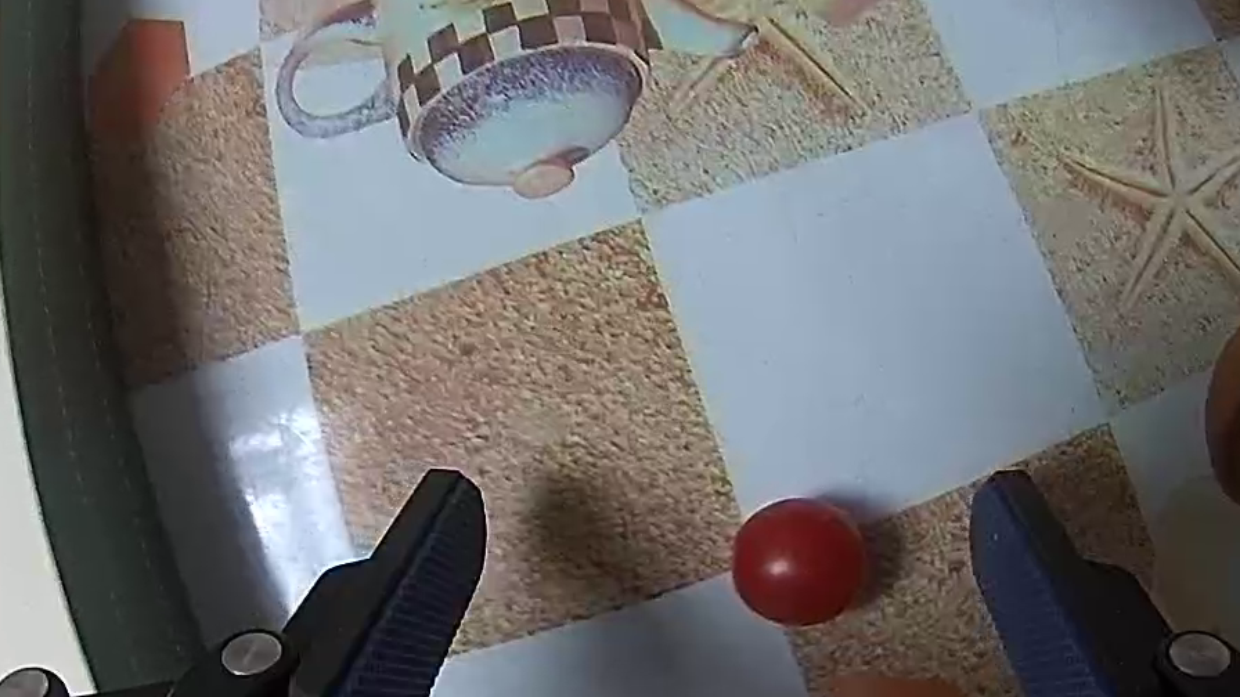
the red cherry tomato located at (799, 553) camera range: 11.6 cm
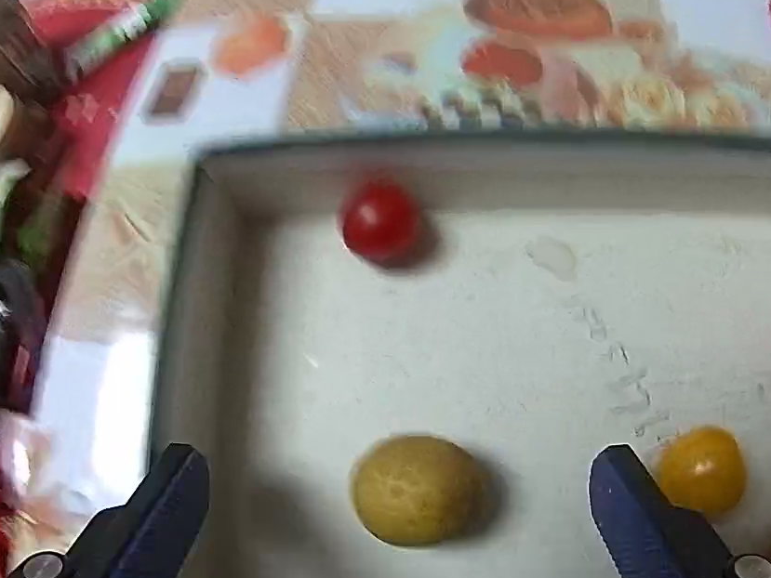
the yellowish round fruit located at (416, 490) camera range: 11.1 cm
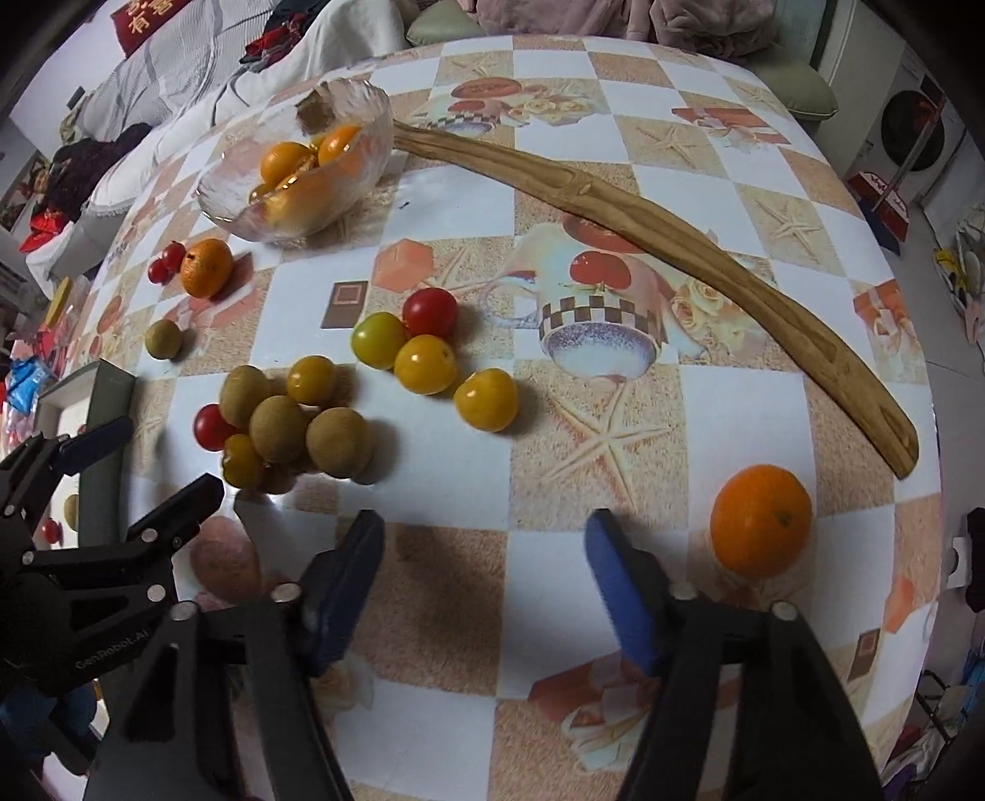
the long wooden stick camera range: 15.3 cm
